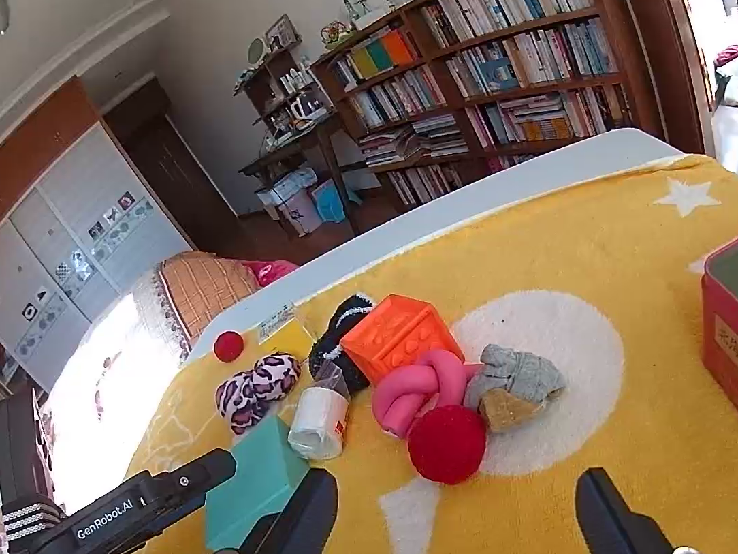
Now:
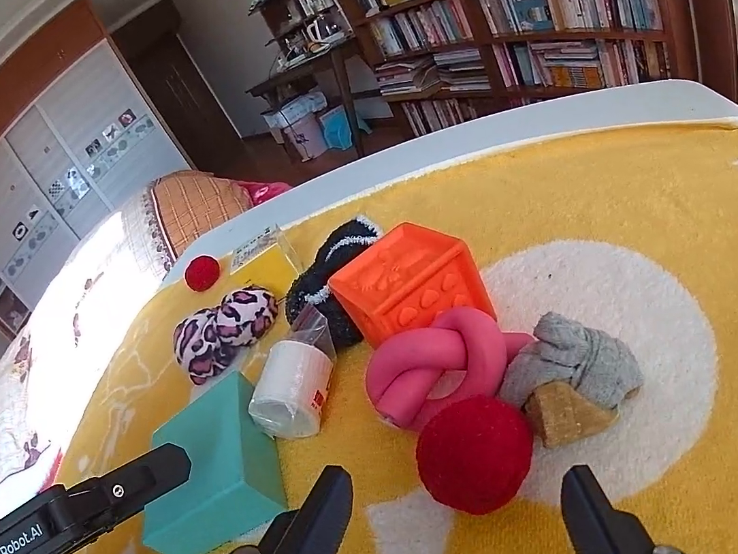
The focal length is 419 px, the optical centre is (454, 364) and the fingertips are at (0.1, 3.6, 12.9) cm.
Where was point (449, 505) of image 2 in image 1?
[433, 481]
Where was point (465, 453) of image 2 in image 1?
[439, 445]
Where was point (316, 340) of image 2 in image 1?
[334, 385]
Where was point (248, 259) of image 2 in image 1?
[272, 331]
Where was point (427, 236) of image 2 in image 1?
[408, 303]
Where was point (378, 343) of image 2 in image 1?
[378, 380]
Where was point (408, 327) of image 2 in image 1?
[397, 367]
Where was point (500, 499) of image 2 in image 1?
[467, 474]
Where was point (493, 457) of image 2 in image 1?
[455, 440]
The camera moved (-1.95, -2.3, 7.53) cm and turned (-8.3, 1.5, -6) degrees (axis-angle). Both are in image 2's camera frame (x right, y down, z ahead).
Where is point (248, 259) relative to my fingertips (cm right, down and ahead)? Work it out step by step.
Same point in image 1: (272, 331)
Lens distortion: too large to triangulate
Depth ≈ 27.9 cm
Right of the camera ≈ -15.4 cm
Down from the camera ≈ -7.9 cm
From the fingertips = (right, down, depth) - fingertips = (-15.4, -7.9, 27.9) - (0.1, 3.6, 12.9) = (-15.5, -11.5, 15.0) cm
If I closed now, would that point be between the fingertips? no
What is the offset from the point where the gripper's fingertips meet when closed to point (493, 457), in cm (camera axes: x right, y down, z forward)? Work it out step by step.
Same point in image 1: (455, 440)
Lens distortion: small
Corrected for the turn = (455, 440) rotated by (8.3, -1.5, 6) degrees = (439, 378)
Shift in y = 378 - 457 = -79 px
Pixels from centre = 378 - 364 = 14 px
Depth = (focal length × move down - pixels from centre × move ahead) / shift = (419 × (-2.3) - 14 × 7.53) / (-79) = (-963.7 - 105.42) / (-79) = -1069.12 / (-79) = 13.5 cm
Right of the camera = (x - centre x) × depth / focal length = (493 - 454) × 13.5 / 419 = 1.3 cm
Down from the camera = (y - centre y) × depth / focal length = (457 - 364) × 13.5 / 419 = 3.0 cm
From the fingertips = (right, down, depth) - fingertips = (1.3, 3.0, 13.5) - (0.1, 3.6, 12.9) = (1.2, -0.6, 0.6) cm
If I closed now, would that point be between the fingertips? maybe
